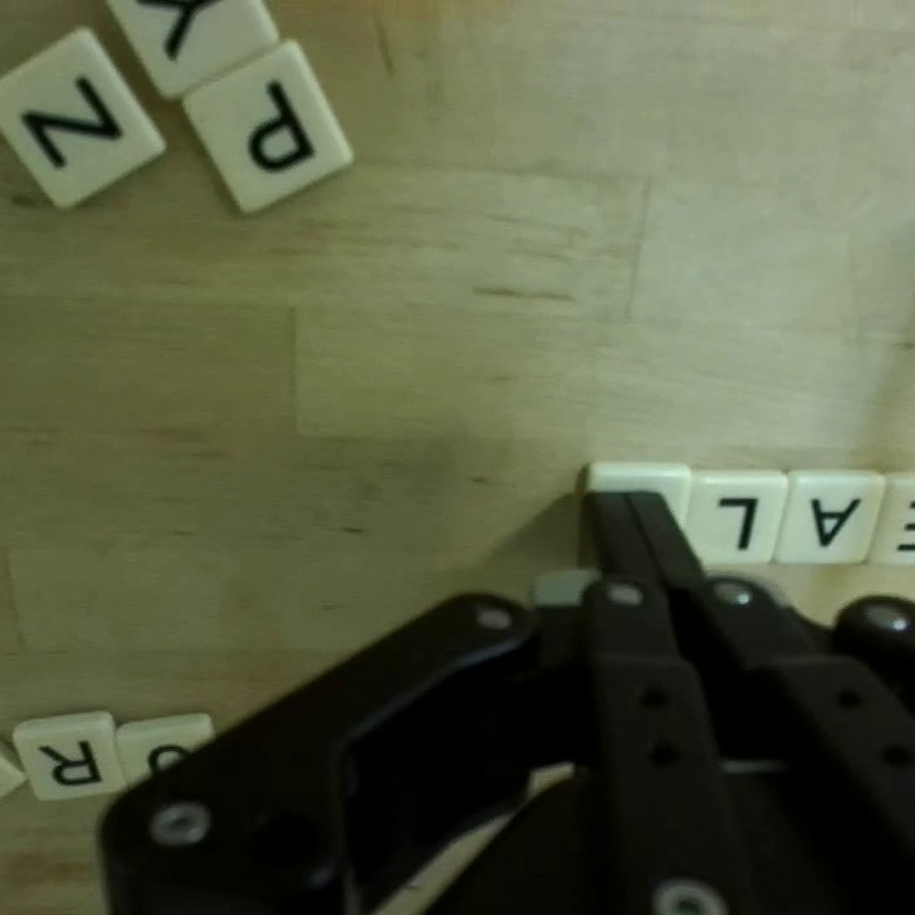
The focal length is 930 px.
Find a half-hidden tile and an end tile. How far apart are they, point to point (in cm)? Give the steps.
Half-hidden tile: pixel (158, 740), depth: about 18.4 cm
End tile: pixel (639, 477), depth: about 16.9 cm
Difference in the image plane: about 10.6 cm
Depth difference = 18.4 - 16.9 = 1.5 cm
Straight-line distance = sqrt(difference in the image plane^2 + depth difference^2) = sqrt(10.6^2 + 1.5^2) = 10.7 cm
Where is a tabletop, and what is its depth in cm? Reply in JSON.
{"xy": [417, 367], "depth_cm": 15.9}
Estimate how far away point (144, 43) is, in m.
0.130
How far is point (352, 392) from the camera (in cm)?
15.9
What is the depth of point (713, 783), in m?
0.084
